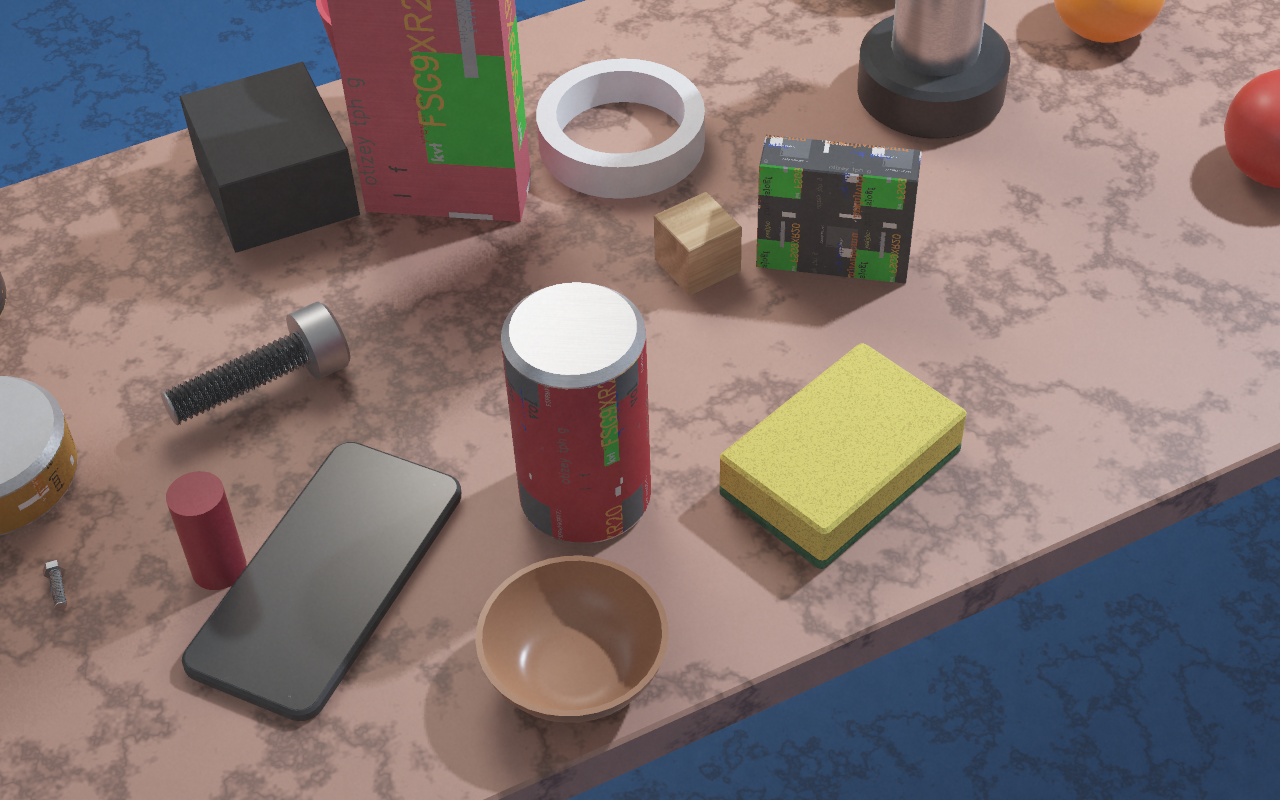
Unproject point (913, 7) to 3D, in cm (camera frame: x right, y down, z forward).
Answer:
(15.7, -22.5, 105.9)

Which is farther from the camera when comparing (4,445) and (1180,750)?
(1180,750)

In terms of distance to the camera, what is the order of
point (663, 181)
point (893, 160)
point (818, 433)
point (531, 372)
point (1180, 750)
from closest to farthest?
point (531, 372), point (818, 433), point (893, 160), point (663, 181), point (1180, 750)

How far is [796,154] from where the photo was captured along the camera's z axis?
981mm

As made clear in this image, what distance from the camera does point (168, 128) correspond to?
81.53 inches

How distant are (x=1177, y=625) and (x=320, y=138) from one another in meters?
0.916

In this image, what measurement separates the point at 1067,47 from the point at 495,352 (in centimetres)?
42.9

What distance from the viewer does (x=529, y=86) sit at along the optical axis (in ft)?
3.756

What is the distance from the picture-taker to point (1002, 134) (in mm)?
1104

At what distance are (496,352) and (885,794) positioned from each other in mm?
665

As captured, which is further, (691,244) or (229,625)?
(691,244)

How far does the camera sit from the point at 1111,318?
39.39 inches

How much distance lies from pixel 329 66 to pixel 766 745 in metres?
1.020

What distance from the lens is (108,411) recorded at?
0.974 metres

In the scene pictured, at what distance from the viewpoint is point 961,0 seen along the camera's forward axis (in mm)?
1047

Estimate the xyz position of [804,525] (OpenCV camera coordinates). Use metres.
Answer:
(0.078, 0.060, 0.879)

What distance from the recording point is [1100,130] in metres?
1.104
